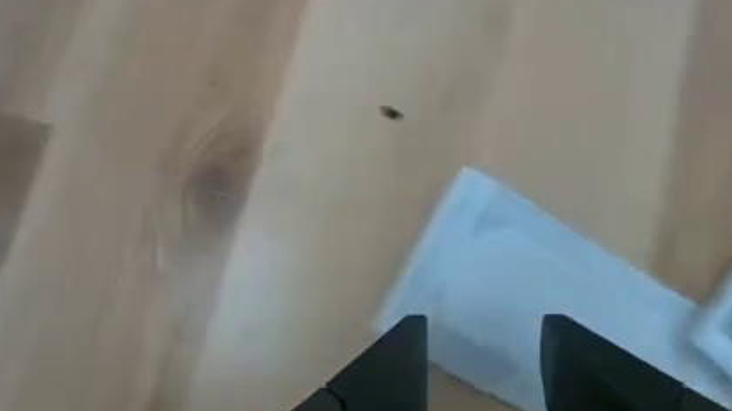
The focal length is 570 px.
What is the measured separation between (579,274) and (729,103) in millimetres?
55

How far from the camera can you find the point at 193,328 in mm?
119

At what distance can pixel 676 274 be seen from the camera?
4.60 inches

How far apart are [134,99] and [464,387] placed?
9.3 centimetres

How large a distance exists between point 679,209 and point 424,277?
0.195 feet

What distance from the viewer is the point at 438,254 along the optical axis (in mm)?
120

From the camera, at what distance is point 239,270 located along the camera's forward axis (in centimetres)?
12.1

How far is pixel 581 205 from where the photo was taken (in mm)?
121

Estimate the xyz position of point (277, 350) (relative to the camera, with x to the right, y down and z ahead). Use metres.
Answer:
(-0.018, 0.029, 0.117)

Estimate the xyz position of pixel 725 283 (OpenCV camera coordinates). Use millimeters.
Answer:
(79, 17, 116)

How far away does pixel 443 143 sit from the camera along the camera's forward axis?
125mm

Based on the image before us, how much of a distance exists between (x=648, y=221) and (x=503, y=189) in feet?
0.108

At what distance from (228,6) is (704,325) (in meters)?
0.125

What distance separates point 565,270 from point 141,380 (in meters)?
0.089

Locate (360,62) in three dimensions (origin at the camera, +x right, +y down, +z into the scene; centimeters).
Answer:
(-0.1, -3.1, 12.8)

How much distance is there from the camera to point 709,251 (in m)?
0.118

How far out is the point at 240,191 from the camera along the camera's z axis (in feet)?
0.409

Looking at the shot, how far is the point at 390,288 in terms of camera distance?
0.392 ft
